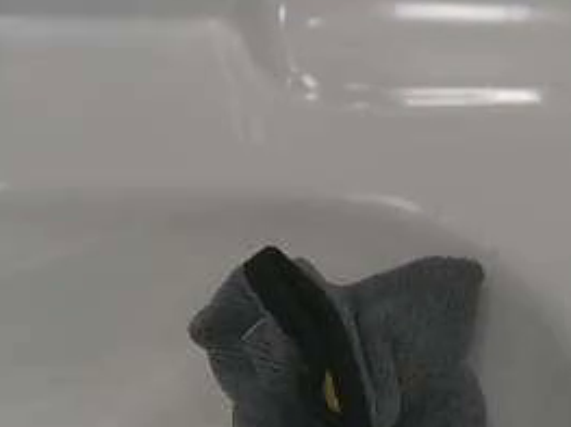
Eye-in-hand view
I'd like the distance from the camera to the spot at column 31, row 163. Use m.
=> It's 0.283 meters away.
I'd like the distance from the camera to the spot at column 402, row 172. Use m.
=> It's 0.286 meters away.
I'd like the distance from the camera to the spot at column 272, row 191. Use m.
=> It's 0.279 meters away.
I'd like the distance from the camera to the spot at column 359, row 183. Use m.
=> It's 0.283 meters away.
